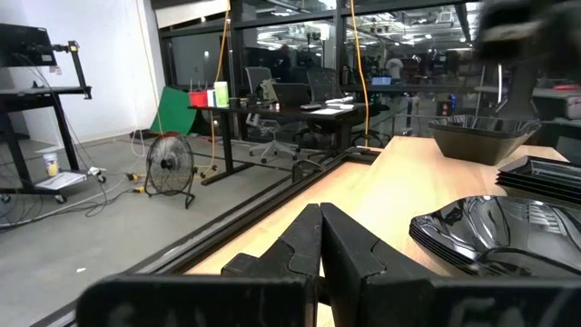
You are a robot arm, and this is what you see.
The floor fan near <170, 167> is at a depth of 273 cm.
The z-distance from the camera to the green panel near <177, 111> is 485 cm.
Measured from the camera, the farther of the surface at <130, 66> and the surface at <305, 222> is the surface at <130, 66>.
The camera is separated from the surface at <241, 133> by 467 cm.
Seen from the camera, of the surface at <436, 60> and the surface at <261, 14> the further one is the surface at <261, 14>.
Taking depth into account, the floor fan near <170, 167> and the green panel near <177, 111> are 244 cm apart.
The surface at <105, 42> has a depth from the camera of 426 cm.
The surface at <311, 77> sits 331 cm from the camera.
